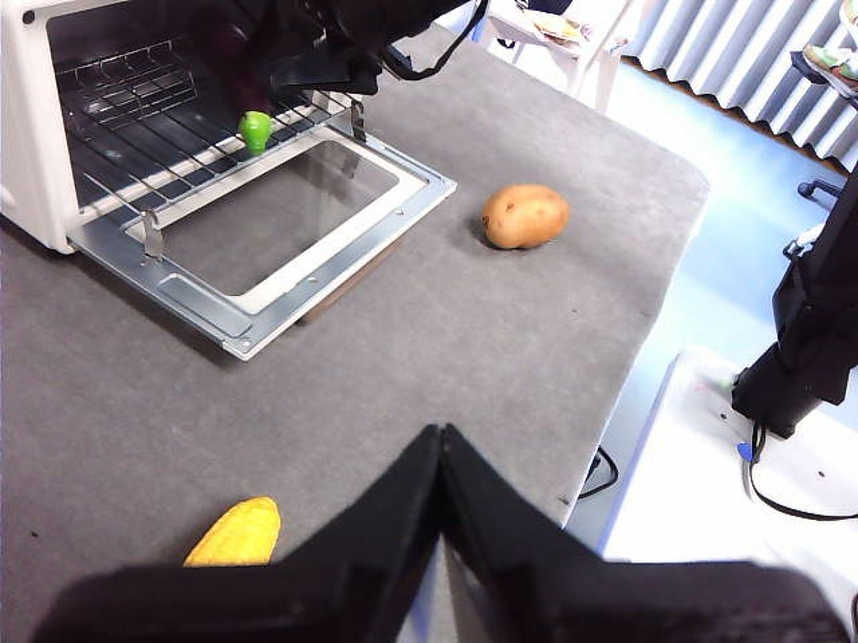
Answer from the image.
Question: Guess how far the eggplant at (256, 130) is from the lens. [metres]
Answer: 0.511 metres

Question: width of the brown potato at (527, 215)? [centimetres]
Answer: 6.3 centimetres

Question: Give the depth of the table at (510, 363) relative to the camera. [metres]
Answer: 0.515 metres

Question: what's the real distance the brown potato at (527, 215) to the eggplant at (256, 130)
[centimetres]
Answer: 25.4 centimetres

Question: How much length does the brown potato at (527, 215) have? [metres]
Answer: 0.089 metres

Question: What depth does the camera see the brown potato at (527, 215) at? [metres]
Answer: 0.583 metres

